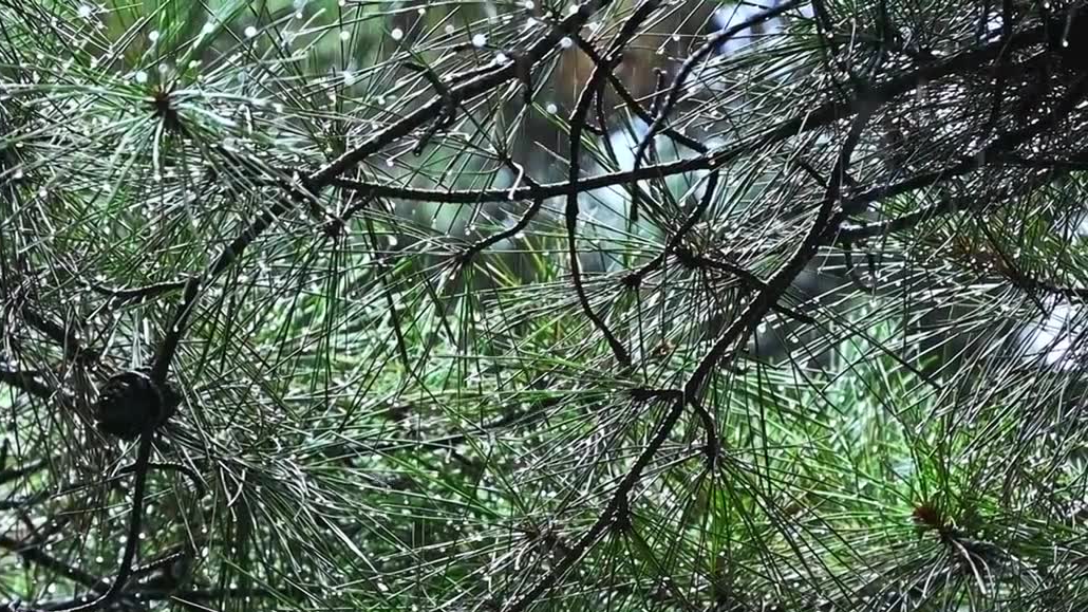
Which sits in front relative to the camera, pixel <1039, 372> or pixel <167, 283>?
pixel <167, 283>
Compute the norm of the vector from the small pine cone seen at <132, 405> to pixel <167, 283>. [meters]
0.10
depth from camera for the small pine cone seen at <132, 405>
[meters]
1.28
